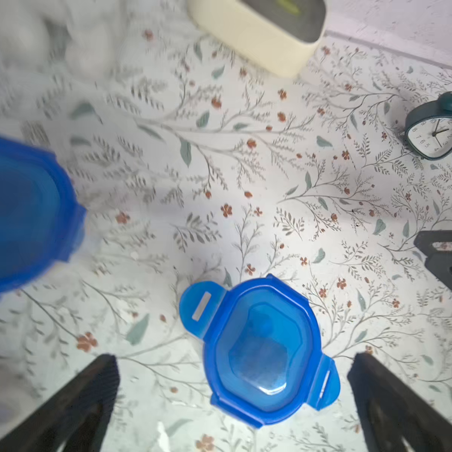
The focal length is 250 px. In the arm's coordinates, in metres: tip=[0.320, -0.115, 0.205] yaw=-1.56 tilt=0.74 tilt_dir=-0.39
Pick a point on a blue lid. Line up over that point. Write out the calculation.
Blue lid: at (262, 351)
Spot straight below the gripper: (206, 332)
Offset right in the picture ≈ 0.042 m
Offset up in the picture ≈ -0.015 m
Picture right, in the arm's axes = (cos(yaw), sin(yaw)) = (cos(-1.56), sin(-1.56)) = (0.011, -1.000)
Picture up, in the arm's axes = (-sin(yaw), cos(yaw)) = (1.000, 0.011)
Move = offset right × picture right + offset up × picture up = 0.042 × (0.011, -1.000) + (-0.015) × (1.000, 0.011) = (-0.015, -0.042) m
Target = tip + move = (0.320, -0.115) + (-0.015, -0.042) = (0.305, -0.157) m
Distance to move = √((-0.015)² + (-0.042)²) = 0.045 m
Lined up before moving (within 0.02 m)? 0.045 ≥ 0.02, so no
